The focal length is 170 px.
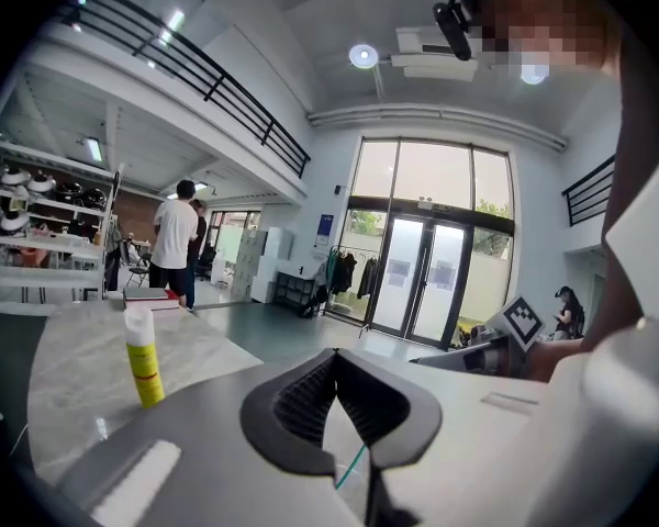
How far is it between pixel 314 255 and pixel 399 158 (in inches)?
116.10

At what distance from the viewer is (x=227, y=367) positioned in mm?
430

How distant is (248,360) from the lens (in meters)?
0.497

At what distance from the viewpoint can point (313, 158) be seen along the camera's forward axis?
12.488 ft

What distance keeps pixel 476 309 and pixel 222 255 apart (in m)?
6.500

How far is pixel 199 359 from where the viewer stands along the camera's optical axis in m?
0.411

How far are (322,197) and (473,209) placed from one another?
10.425 feet

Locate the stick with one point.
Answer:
(350, 468)

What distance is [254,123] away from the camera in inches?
90.95

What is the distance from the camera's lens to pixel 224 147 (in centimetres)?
188.3

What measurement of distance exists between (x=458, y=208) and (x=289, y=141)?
3.814m

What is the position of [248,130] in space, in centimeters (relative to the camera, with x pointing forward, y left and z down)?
(229.4, 140.7, -232.7)

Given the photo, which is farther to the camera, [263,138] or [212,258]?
[212,258]

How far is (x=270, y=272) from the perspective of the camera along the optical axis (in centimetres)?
332.4

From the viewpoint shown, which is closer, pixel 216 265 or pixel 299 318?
pixel 299 318

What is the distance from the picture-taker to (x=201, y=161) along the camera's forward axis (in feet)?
8.352

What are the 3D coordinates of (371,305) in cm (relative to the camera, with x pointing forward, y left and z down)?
(318.6, -84.2, 84.4)
